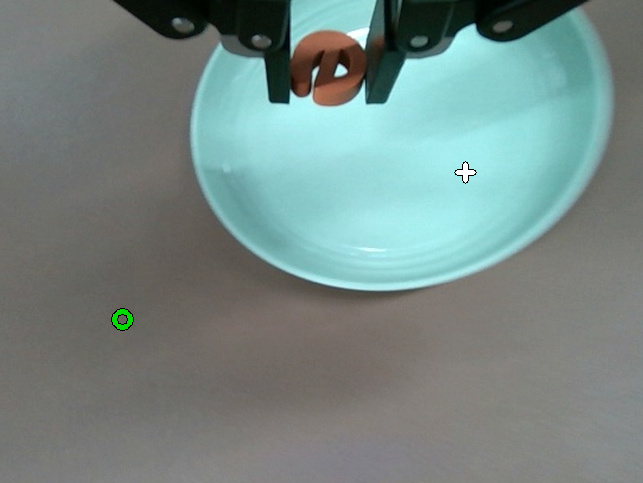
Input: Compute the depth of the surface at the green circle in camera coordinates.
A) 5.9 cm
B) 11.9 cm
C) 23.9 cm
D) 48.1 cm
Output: C
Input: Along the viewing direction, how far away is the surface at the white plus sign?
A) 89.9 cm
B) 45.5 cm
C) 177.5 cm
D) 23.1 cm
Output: D
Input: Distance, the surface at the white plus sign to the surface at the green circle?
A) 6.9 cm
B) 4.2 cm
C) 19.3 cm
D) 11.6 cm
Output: C
